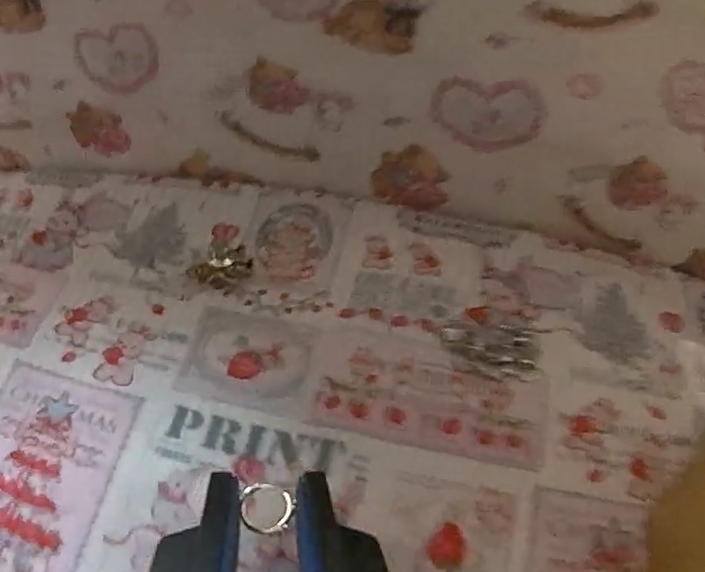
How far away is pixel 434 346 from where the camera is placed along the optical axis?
16.8cm

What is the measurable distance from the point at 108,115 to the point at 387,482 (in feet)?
0.566

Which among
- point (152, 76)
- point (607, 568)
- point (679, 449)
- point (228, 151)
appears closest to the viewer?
point (607, 568)

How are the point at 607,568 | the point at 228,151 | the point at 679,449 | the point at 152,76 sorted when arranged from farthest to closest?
the point at 228,151, the point at 152,76, the point at 679,449, the point at 607,568

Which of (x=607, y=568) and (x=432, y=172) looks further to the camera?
(x=432, y=172)

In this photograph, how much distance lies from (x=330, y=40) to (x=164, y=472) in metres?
0.140

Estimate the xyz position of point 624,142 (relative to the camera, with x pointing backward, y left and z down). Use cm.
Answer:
(-16.0, -9.2, -4.9)

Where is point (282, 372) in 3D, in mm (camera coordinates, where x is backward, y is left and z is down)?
(-162, 21, 26)

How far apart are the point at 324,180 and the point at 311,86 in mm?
42

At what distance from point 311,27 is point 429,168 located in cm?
6.5

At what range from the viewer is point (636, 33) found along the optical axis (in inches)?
5.11

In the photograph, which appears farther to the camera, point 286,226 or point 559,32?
point 286,226

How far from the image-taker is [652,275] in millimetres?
191

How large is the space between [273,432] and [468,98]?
0.120 m

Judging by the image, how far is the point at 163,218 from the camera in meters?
0.202

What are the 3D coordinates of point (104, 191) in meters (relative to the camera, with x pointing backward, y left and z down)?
(-0.211, 0.105, -0.043)

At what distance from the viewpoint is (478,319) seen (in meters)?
0.175

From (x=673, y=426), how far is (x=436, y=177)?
4.74 inches

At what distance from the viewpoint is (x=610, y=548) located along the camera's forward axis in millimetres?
127

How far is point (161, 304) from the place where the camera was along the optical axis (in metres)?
0.176

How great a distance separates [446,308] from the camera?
0.582 ft

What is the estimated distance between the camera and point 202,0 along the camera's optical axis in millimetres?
151

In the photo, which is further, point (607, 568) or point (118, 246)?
point (118, 246)
